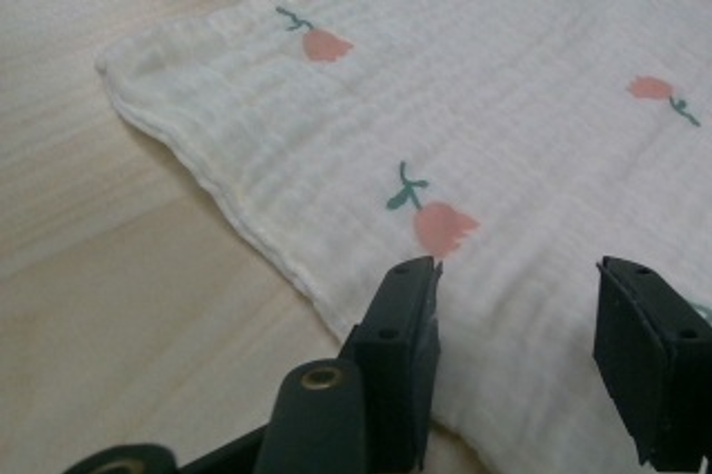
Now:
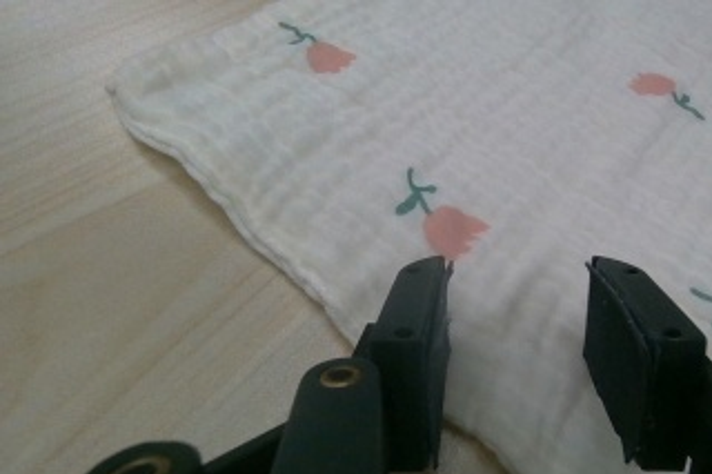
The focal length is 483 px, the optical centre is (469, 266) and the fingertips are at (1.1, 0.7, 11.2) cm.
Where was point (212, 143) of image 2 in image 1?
[204, 130]
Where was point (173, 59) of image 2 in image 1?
[167, 39]
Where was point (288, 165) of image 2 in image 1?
[280, 155]
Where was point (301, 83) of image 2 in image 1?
[296, 71]
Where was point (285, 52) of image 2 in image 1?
[282, 38]
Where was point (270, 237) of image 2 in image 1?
[260, 227]
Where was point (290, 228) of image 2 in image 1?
[280, 219]
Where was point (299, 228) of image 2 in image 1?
[289, 219]
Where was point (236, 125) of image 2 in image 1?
[229, 112]
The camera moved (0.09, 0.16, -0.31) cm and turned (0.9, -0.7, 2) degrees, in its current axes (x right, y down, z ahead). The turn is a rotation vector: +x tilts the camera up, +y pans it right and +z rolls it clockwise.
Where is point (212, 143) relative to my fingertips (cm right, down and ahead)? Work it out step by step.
In image 1: (204, 130)
Lens distortion: small
Corrected for the turn = (204, 130) rotated by (-0.9, 0.7, -2) degrees = (208, 148)
Parallax in y = 148 − 143 = 5 px, too small to triangulate
Estimated depth ≈ 11.8 cm
Right of the camera = (x − centre x) × depth ÷ focal length = (212 − 469) × 11.8 ÷ 483 = -6.3 cm
Down from the camera = (y − centre y) × depth ÷ focal length = (143 − 266) × 11.8 ÷ 483 = -3.0 cm
From the fingertips = (right, down, depth) − fingertips = (-6.3, -3.0, 11.8) − (1.1, 0.7, 11.2) = (-7.4, -3.7, 0.6) cm
Between the fingers? no
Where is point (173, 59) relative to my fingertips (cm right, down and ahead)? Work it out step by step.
In image 1: (167, 39)
Lens distortion: small
Corrected for the turn = (167, 39) rotated by (-0.9, 0.7, -2) degrees = (170, 60)
Parallax in x = 170 − 173 = -3 px, too small to triangulate
Estimated depth ≈ 13.9 cm
Right of the camera = (x − centre x) × depth ÷ focal length = (173 − 469) × 13.9 ÷ 483 = -8.5 cm
Down from the camera = (y − centre y) × depth ÷ focal length = (59 − 266) × 13.9 ÷ 483 = -6.0 cm
From the fingertips = (right, down, depth) − fingertips = (-8.5, -6.0, 13.9) − (1.1, 0.7, 11.2) = (-9.6, -6.7, 2.7) cm
Between the fingers? no
